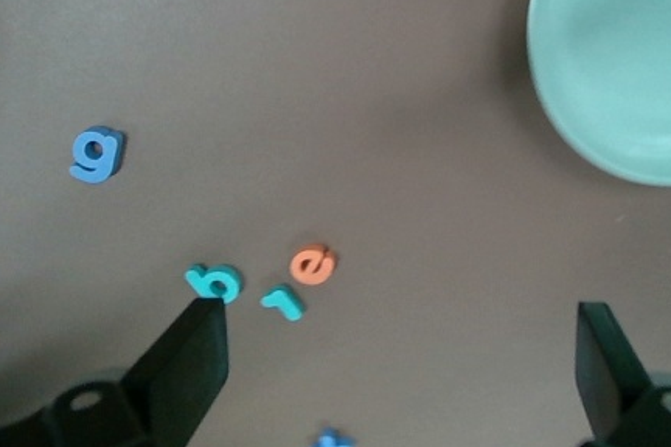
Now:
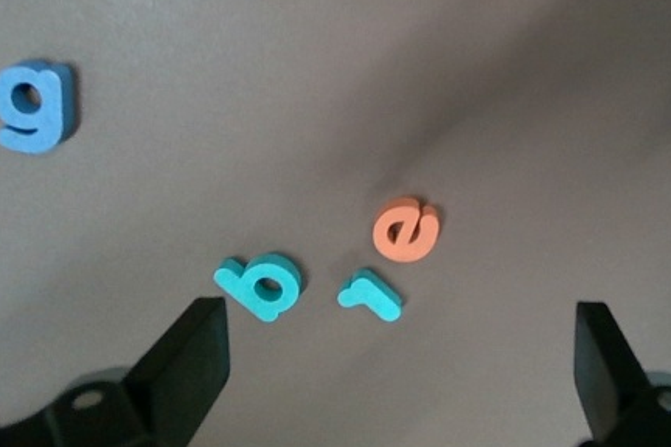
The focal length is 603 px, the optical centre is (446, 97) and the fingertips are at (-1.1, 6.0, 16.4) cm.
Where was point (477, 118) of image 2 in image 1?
[368, 203]
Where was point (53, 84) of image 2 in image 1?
[112, 144]
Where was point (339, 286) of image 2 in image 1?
[264, 293]
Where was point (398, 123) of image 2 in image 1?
[318, 198]
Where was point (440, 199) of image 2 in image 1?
[337, 249]
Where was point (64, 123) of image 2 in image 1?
[113, 167]
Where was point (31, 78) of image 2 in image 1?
[99, 139]
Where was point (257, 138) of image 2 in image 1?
[228, 193]
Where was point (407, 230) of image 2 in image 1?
[313, 265]
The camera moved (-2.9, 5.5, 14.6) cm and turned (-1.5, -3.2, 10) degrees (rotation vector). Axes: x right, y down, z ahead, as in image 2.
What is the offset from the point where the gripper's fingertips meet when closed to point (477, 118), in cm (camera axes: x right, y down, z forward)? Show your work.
In image 1: (368, 203)
Lens distortion: small
Corrected for the turn = (368, 203) rotated by (1.5, 3.2, -10) degrees = (420, 195)
Disparity in y = 195 − 118 = 77 px
Pixels from centre = 195 − 97 = 98 px
Depth = (focal length × move down − pixels from centre × move ahead) / disparity = (603 × 5.5 − 98 × 14.6) / 77 = (3316.5 − 1430.8) / 77 = 1885.7 / 77 = 24.5 cm
Right of the camera = (x − centre x) × depth / focal length = (477 − 446) × 24.5 / 603 = 1.3 cm
Down from the camera = (y − centre y) × depth / focal length = (118 − 97) × 24.5 / 603 = 0.9 cm
From the fingertips = (right, down, depth) − fingertips = (1.3, 0.9, 24.5) − (-1.1, 6.0, 16.4) = (2.4, -5.1, 8.1) cm
If I closed now, would that point be between the fingertips? no
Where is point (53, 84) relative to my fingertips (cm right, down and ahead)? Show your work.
In image 1: (112, 144)
Lens distortion: small
Corrected for the turn = (112, 144) rotated by (1.5, 3.2, -10) degrees = (167, 180)
Disparity in x = 167 − 53 = 114 px
Pixels from centre = 167 − 446 = -279 px
Depth = (focal length × move right − pixels from centre × move ahead) / disparity = (603 × (-2.9) − (-279) × 14.6) / 114 = (-1748.7 − (-4073.4)) / 114 = 2324.7 / 114 = 20.4 cm
Right of the camera ≈ -13.5 cm
Down from the camera ≈ -0.4 cm
From the fingertips = (right, down, depth) − fingertips = (-13.5, -0.4, 20.4) − (-1.1, 6.0, 16.4) = (-12.4, -6.4, 4.0) cm
If I closed now, would that point be between the fingertips? no
